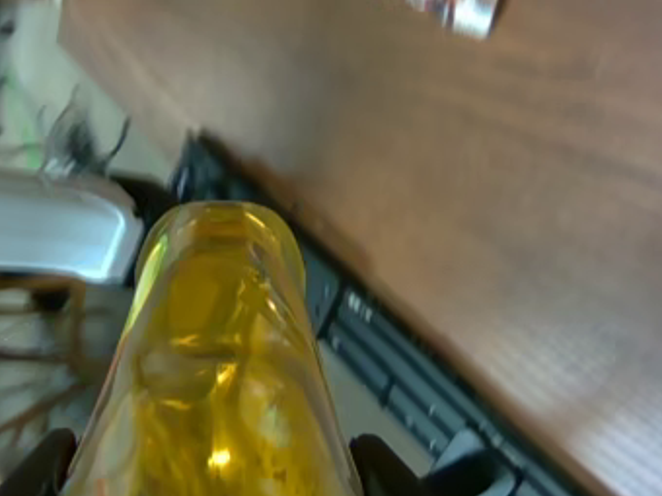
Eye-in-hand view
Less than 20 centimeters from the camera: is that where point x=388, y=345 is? Nope
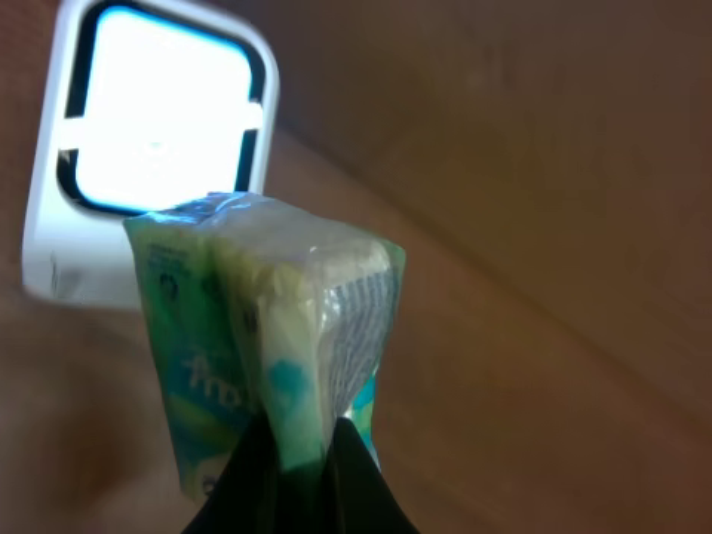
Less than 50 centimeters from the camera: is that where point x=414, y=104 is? Yep
